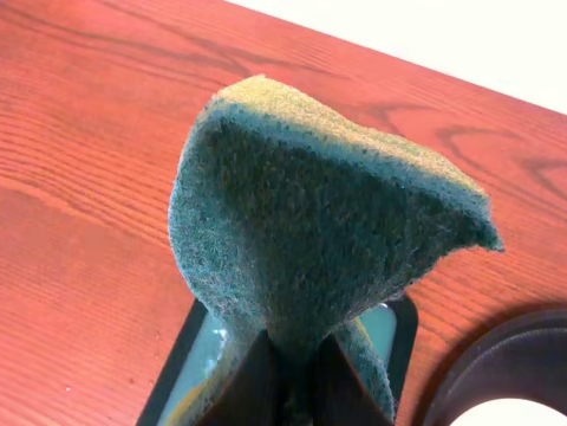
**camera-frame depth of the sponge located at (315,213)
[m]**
0.080 m

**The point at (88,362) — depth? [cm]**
34.1 cm

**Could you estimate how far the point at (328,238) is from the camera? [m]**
0.081 m

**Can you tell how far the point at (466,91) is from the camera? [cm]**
49.1 cm

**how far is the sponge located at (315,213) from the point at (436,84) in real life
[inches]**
19.1 in

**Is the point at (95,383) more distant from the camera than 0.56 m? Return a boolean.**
false

